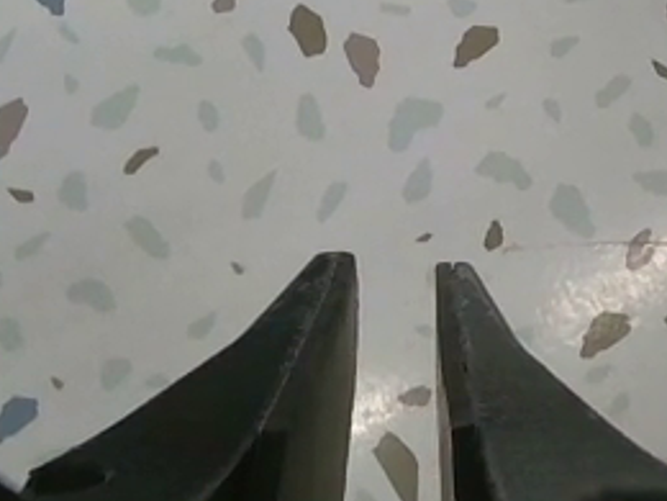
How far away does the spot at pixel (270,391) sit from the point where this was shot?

About 9.7 cm

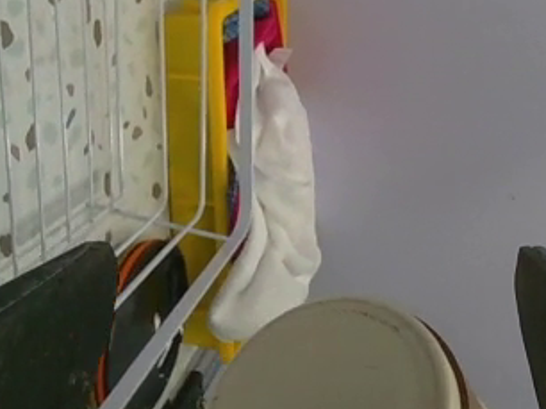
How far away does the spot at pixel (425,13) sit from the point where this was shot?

About 78.7 cm

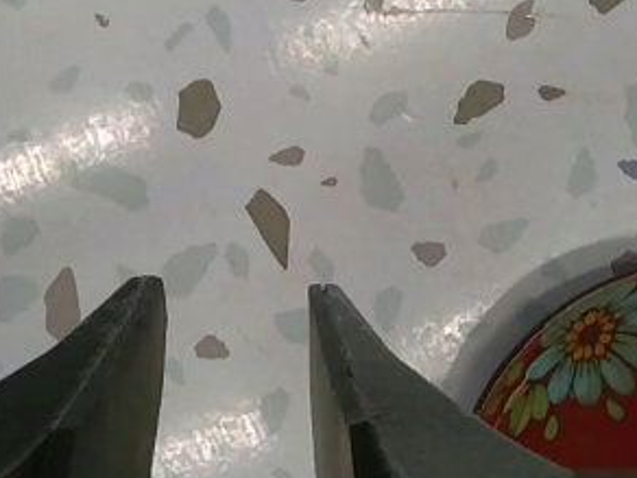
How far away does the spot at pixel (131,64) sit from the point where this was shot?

About 26.9 cm

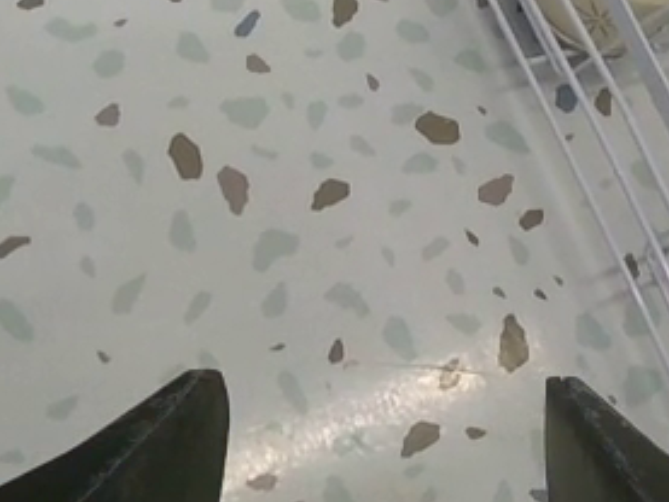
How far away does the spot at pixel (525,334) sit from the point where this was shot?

About 40.1 cm

